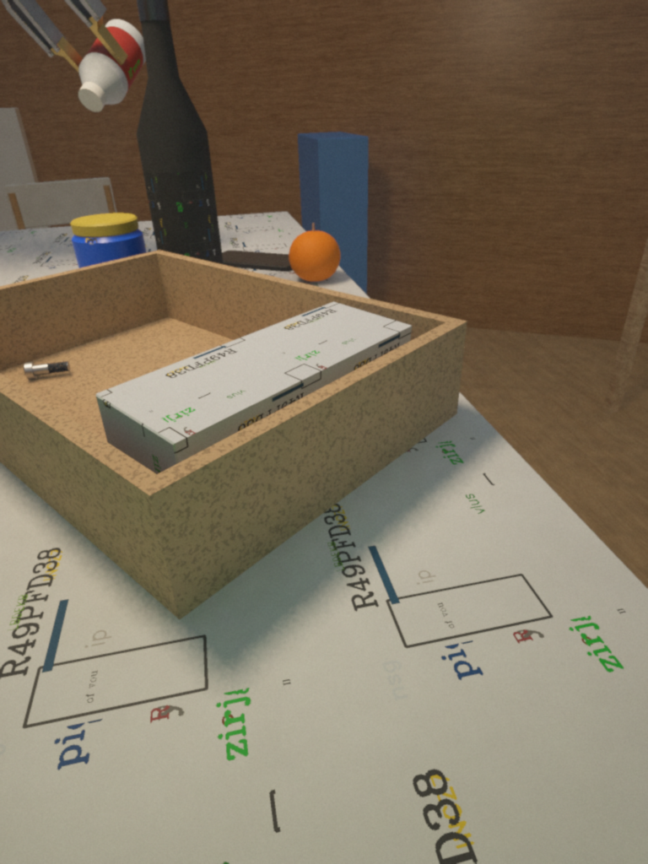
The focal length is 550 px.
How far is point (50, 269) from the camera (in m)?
0.854
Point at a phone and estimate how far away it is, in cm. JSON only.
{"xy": [256, 261], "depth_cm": 82.8}
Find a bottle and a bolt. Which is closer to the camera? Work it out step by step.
Bottle: at (175, 149), depth ≈ 57.9 cm
Bolt: at (45, 369), depth ≈ 49.4 cm
Comparison: 49.4 < 57.9
Closer to the camera: bolt
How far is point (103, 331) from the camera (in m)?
0.581
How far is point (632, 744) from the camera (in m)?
0.209
